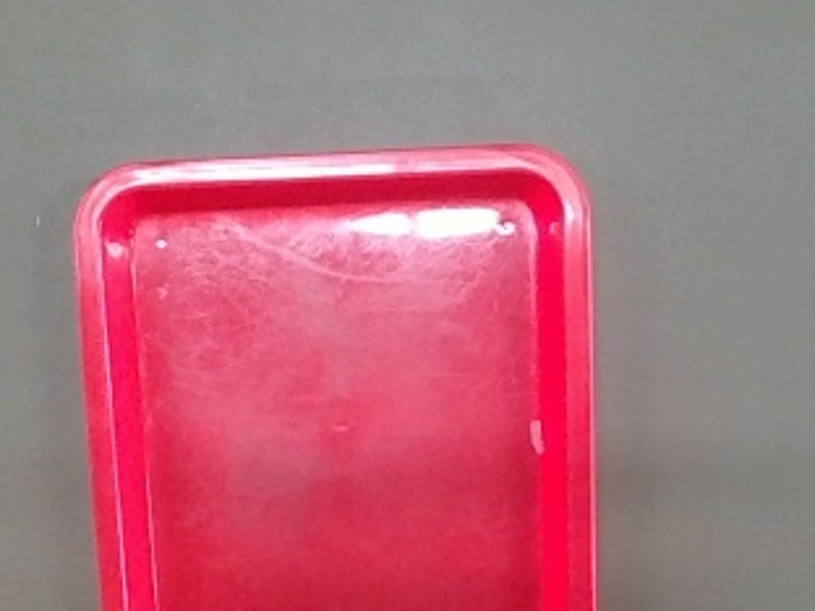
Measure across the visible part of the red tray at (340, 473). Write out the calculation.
Actual size ≈ 26.9 cm
Opposite edges: (93, 477), (594, 454)
Size in the image = √((594 - 93)² + (477 - 454)²) = 502 px
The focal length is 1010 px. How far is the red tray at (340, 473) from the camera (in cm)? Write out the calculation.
Depth = focal length · actual size / size in the image = 1010 · 26.9 / 502 = 54.1 cm
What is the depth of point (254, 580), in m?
0.574
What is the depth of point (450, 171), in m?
0.523
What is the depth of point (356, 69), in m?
0.539
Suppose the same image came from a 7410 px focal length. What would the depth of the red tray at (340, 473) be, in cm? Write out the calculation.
Depth = focal length · actual size / size in the image = 7410 · 26.9 / 502 = 397.1 cm
